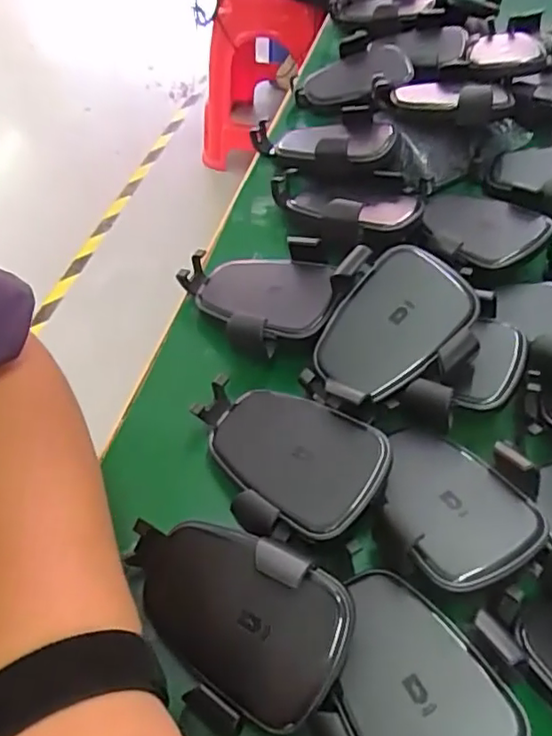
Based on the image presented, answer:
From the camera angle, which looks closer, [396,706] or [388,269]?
[396,706]

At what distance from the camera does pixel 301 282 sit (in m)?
0.41

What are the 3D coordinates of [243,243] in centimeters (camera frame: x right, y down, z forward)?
(-2.8, -10.5, 50.2)

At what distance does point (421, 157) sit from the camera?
498 millimetres

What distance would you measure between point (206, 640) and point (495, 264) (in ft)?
1.02

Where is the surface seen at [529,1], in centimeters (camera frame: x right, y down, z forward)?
(32.0, -46.3, 75.1)

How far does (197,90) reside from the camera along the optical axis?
5.869ft

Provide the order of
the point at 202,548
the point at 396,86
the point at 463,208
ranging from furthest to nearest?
the point at 396,86, the point at 463,208, the point at 202,548

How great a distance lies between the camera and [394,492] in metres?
0.35

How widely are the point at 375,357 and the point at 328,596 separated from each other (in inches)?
6.82

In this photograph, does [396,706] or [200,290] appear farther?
[200,290]

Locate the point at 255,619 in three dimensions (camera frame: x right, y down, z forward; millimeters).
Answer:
(-9, 115, 277)

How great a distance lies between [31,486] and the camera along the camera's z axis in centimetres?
25.9

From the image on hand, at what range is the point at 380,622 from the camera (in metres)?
0.29

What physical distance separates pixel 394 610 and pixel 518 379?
15.6cm

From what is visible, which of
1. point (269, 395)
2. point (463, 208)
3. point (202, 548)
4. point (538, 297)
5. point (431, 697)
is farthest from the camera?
point (463, 208)

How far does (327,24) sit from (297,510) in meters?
0.58

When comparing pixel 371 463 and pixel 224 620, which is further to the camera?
pixel 371 463

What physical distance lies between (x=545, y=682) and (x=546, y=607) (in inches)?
1.73

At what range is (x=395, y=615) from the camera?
29.5 centimetres

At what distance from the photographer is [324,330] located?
14.93 inches

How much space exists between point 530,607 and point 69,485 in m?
0.24

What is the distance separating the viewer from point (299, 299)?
40.1cm
